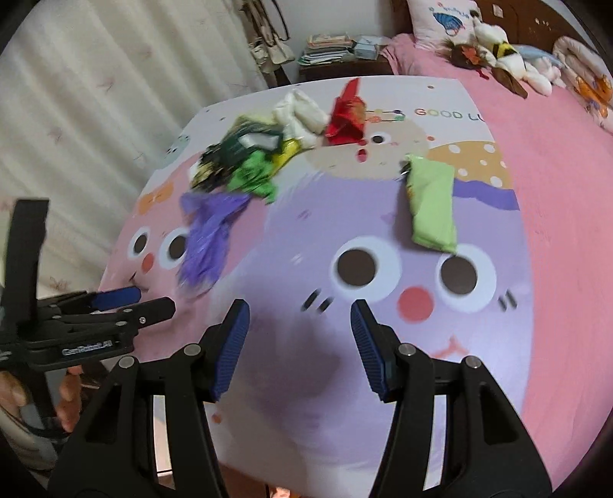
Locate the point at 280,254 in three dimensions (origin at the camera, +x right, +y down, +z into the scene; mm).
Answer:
(-22, 15, 244)

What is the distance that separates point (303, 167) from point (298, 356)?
0.737ft

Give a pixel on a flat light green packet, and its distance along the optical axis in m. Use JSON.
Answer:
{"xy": [433, 202], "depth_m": 0.190}

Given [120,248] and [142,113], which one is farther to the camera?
[142,113]

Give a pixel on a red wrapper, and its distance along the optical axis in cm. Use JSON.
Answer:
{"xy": [346, 113], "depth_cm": 27.1}

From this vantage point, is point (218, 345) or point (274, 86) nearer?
point (218, 345)

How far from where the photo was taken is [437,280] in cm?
18.2

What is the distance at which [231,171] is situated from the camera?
0.258 meters

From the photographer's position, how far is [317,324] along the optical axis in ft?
0.648

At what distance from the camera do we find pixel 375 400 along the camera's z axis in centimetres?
15.1

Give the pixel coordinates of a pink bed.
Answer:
(555, 161)

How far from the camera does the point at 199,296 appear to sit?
0.819 ft

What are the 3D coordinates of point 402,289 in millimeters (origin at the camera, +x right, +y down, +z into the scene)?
(88, 44, 189)

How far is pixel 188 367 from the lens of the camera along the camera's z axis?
0.064 m

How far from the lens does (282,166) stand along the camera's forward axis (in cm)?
30.9

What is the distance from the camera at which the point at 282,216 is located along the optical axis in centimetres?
26.7

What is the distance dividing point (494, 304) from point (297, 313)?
0.184m

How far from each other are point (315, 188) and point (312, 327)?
0.157 metres

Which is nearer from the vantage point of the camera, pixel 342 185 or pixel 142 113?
pixel 342 185

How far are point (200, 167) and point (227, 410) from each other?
1.017 feet
